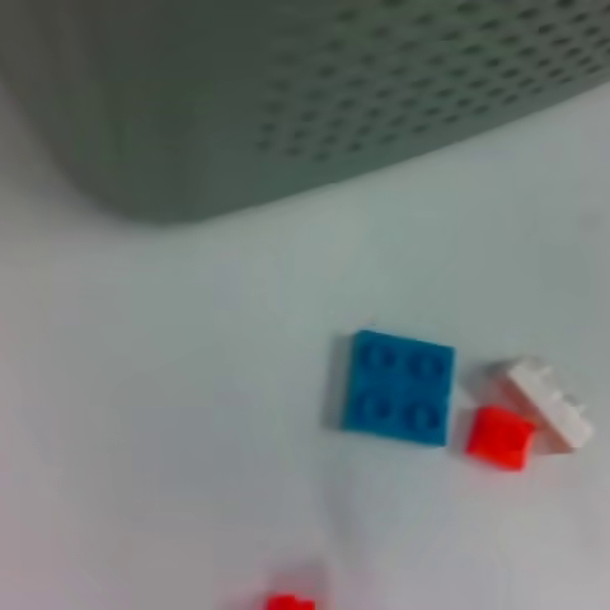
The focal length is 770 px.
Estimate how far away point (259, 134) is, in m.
0.18
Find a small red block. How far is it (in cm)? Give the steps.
Location: (502, 432)
Edges: (492, 463), (510, 410)
Apparent size = sqrt((510 - 492)^2 + (463 - 410)^2) = 56 px
Physical size: about 1.7 cm
Distance = focal length * physical size / apparent size = 770 * 1.7 / 56 = 23.4 cm
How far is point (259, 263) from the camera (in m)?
0.25
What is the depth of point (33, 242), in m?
0.23
